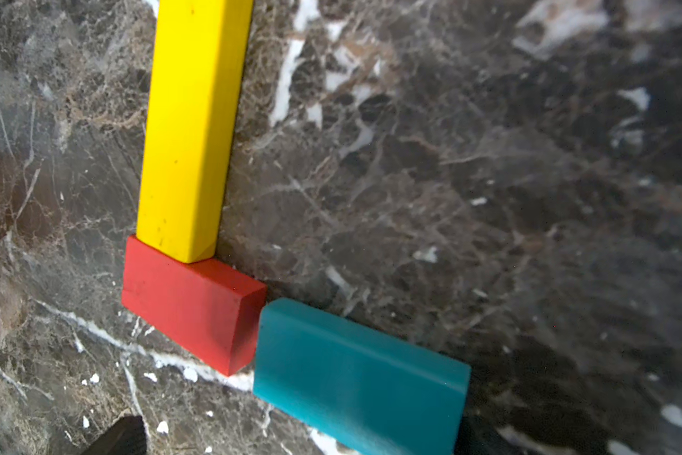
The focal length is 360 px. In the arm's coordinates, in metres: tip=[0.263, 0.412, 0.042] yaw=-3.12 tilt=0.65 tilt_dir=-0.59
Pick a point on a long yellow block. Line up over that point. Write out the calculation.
Long yellow block: pixel (194, 109)
Spot straight below the gripper: (315, 411)
Offset right in the image ≈ -0.047 m
Offset up in the image ≈ 0.083 m
Image right, in the arm's axes = (cos(yaw), sin(yaw)) = (cos(-3.12), sin(-3.12)) = (-1.000, -0.022)
Image up, in the arm's axes = (-sin(yaw), cos(yaw)) = (0.022, -1.000)
Move = offset right * image right + offset up * image up = -0.047 * (-1.000, -0.022) + 0.083 * (0.022, -1.000) = (0.049, -0.082) m
Target = tip + move = (0.263, 0.412) + (0.049, -0.082) = (0.312, 0.330) m
Distance to move = sqrt(0.049^2 + (-0.082)^2) = 0.096 m
Lined up before moving (within 0.02 m)? 0.096 >= 0.02, so no
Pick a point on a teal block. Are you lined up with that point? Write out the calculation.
Teal block: pixel (361, 390)
Spot straight below the gripper: (315, 411)
Offset right in the image ≈ 0.013 m
Offset up in the image ≈ 0.010 m
Image right, in the arm's axes = (cos(yaw), sin(yaw)) = (cos(-3.12), sin(-3.12)) = (-1.000, -0.022)
Image up, in the arm's axes = (-sin(yaw), cos(yaw)) = (0.022, -1.000)
Move = offset right * image right + offset up * image up = 0.013 * (-1.000, -0.022) + 0.010 * (0.022, -1.000) = (-0.013, -0.010) m
Target = tip + move = (0.263, 0.412) + (-0.013, -0.010) = (0.250, 0.402) m
Distance to move = sqrt((-0.013)^2 + (-0.010)^2) = 0.016 m
Lined up (within 0.02 m)? 0.016 < 0.02, so yes
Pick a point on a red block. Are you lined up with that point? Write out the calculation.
Red block: pixel (191, 302)
Spot straight below the gripper: (315, 411)
Offset right in the image ≈ -0.052 m
Offset up in the image ≈ 0.021 m
Image right, in the arm's axes = (cos(yaw), sin(yaw)) = (cos(-3.12), sin(-3.12)) = (-1.000, -0.022)
Image up, in the arm's axes = (-sin(yaw), cos(yaw)) = (0.022, -1.000)
Move = offset right * image right + offset up * image up = -0.052 * (-1.000, -0.022) + 0.021 * (0.022, -1.000) = (0.052, -0.020) m
Target = tip + move = (0.263, 0.412) + (0.052, -0.020) = (0.315, 0.392) m
Distance to move = sqrt(0.052^2 + (-0.020)^2) = 0.056 m
Lined up (within 0.02 m)? 0.056 >= 0.02, so no
